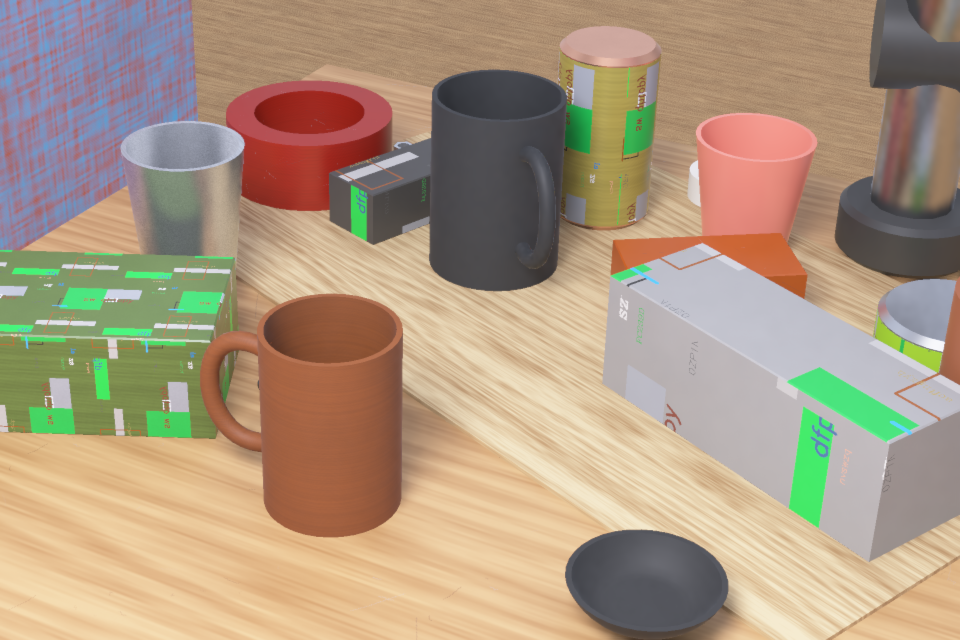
Input: What is the true 3D distance from the bowl at x=646, y=583 to point x=78, y=255?
Output: ~38.0 cm.
Input: Distance of point x=404, y=402 from the lens?
Output: ~98.0 cm.
Input: Looking at this photo, what's the depth of point x=806, y=474?
Output: ~87.9 cm.
Input: Taking 48 cm as the threshold, is the bowl at x=646, y=583 beyond it from the camera? True or false?
Output: True.
Input: What's the distance from my viewpoint to the cup at x=751, y=183?
Output: ~109.0 cm.
